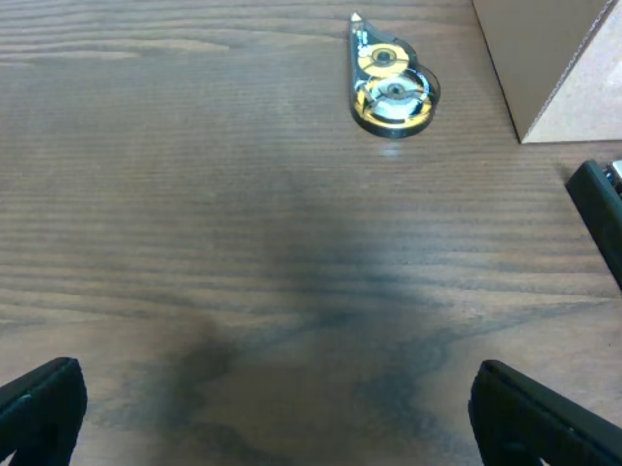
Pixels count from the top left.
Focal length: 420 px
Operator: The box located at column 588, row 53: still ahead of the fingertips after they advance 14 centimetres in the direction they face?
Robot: no
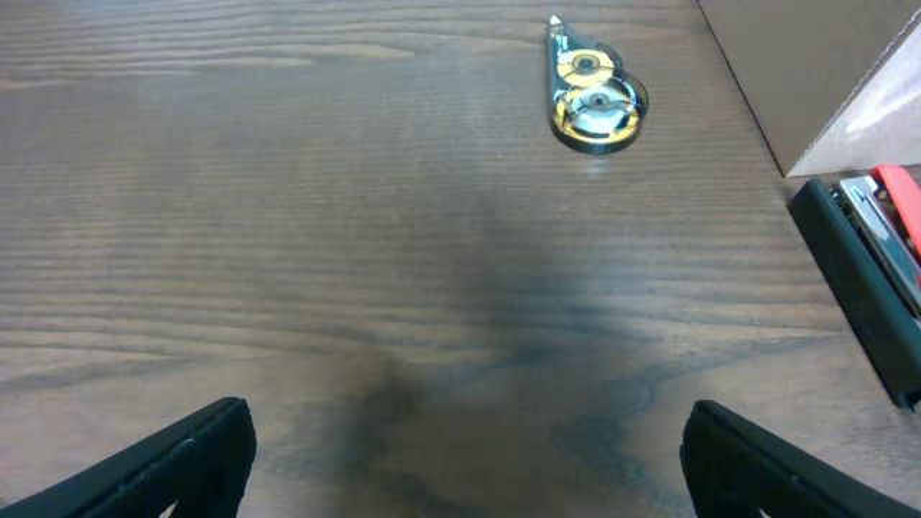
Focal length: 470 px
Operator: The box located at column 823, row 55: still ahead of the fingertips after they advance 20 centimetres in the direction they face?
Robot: no
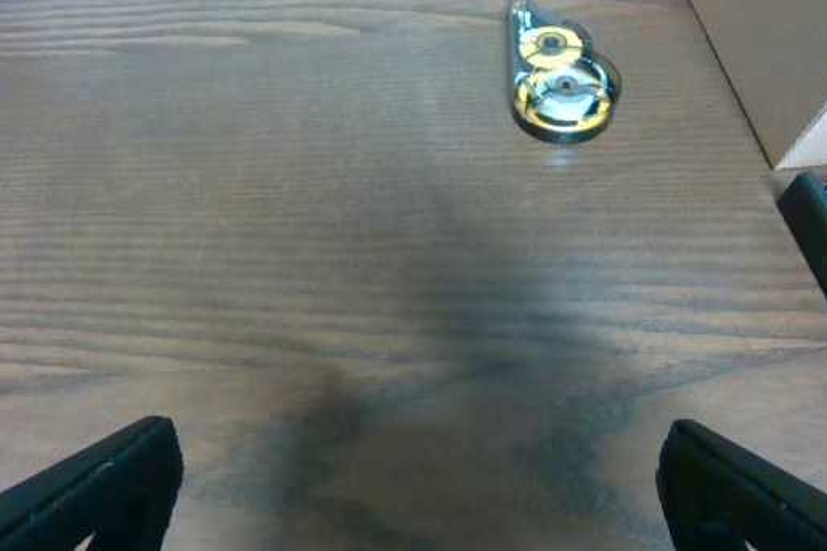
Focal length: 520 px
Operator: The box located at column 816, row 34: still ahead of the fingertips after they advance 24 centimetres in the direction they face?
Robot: no
